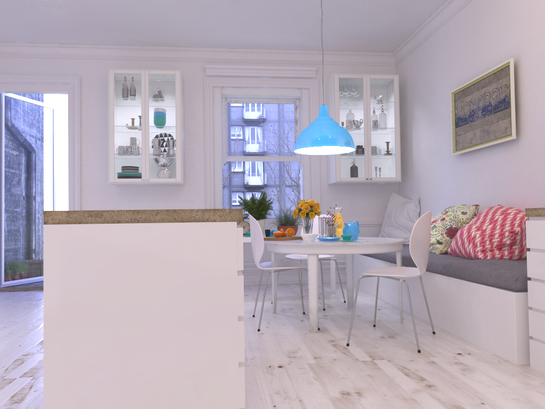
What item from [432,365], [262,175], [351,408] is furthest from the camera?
[262,175]

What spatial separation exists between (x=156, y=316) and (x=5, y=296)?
4.46 meters

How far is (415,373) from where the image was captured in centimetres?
244

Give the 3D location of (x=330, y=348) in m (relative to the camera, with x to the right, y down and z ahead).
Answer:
(0.36, 0.89, 2.92)

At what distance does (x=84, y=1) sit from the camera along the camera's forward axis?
456cm

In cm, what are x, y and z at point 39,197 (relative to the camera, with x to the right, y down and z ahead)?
(-314, -9, 637)

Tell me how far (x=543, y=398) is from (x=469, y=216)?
213 cm

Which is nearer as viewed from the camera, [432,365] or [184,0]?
[432,365]

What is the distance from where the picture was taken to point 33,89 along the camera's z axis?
5695 millimetres

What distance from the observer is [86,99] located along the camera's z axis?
5.72 meters

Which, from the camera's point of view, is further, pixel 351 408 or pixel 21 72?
pixel 21 72

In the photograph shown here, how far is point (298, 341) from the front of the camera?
3.09 meters

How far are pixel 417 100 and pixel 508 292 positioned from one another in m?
3.40

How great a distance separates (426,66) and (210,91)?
258cm

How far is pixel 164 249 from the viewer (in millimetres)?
1588

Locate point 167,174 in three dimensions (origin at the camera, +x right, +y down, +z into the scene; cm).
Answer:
(-120, -34, 541)

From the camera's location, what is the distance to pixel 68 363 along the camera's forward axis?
154 centimetres

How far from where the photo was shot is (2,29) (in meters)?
5.19

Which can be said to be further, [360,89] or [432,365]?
[360,89]

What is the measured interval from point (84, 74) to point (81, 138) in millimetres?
774

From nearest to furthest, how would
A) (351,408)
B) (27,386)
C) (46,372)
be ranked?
(46,372) → (351,408) → (27,386)

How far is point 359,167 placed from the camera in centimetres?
567

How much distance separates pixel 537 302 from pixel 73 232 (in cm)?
225
